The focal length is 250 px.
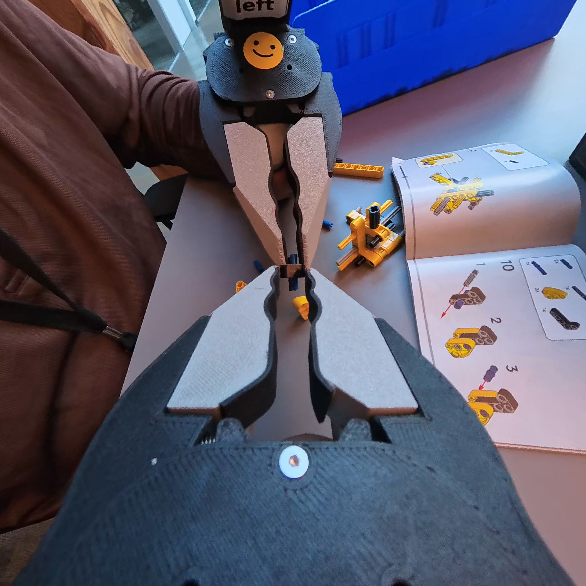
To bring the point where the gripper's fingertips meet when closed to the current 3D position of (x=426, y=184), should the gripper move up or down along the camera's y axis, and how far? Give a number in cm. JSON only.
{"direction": "up", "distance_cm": 7.0}

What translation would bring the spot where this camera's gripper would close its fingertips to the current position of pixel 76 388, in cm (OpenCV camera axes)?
(-19.1, 9.9, 6.5)

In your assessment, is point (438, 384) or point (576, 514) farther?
point (576, 514)

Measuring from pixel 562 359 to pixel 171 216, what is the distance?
0.468 m

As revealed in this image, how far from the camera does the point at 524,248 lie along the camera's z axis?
17.0 centimetres

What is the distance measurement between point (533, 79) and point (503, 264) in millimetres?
231

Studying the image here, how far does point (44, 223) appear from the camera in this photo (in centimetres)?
20.9

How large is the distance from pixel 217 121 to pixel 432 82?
282 millimetres

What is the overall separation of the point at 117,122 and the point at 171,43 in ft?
14.645

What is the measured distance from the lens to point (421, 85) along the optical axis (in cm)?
28.7

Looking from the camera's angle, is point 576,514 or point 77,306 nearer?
point 576,514

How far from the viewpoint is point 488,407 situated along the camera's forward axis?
5.34 inches

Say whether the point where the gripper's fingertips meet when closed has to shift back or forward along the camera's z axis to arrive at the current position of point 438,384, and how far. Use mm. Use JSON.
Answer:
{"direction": "back", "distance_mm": 83}

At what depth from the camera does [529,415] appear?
0.425ft

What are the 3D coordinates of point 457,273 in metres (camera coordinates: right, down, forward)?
(0.115, -0.013, 0.172)

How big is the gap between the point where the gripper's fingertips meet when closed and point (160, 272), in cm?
18.2

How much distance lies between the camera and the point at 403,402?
6.5cm

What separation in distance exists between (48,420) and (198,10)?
19.155 feet

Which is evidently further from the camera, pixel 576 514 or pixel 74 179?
pixel 74 179

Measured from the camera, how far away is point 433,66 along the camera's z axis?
0.890 ft

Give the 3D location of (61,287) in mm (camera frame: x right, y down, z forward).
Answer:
(-205, -5, 219)

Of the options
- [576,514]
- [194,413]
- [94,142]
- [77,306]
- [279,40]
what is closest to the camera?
[194,413]

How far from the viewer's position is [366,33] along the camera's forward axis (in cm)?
23.6

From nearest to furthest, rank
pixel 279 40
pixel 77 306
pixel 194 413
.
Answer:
1. pixel 194 413
2. pixel 279 40
3. pixel 77 306

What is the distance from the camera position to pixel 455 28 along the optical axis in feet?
0.799

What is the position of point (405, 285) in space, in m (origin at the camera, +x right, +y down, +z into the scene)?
(0.084, -0.006, 0.184)

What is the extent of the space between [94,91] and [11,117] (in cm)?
11.2
